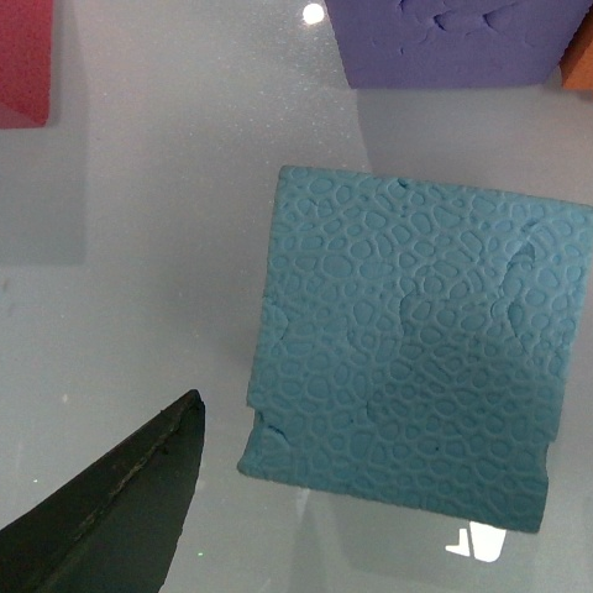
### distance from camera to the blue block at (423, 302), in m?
Close to 0.091 m.

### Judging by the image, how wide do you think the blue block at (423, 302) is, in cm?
Somewhere near 5.6 cm.

